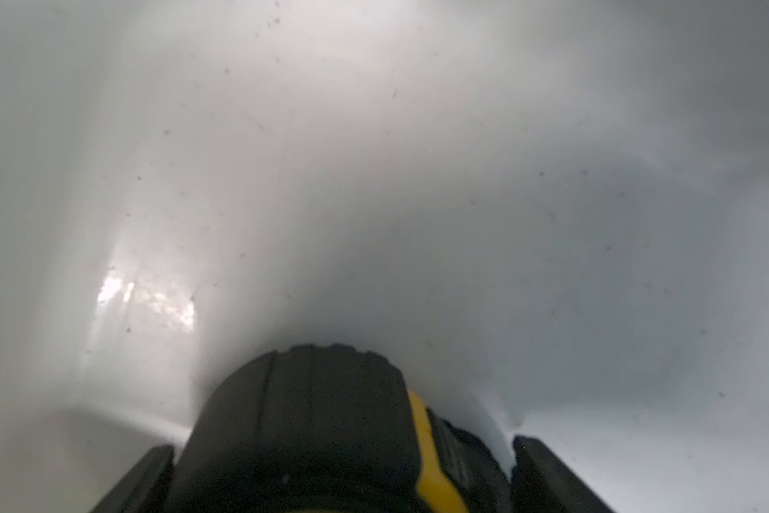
[request] From this vantage point, how far off is the black tape measure seen at (330, 485)?
[reply] 2.7in.
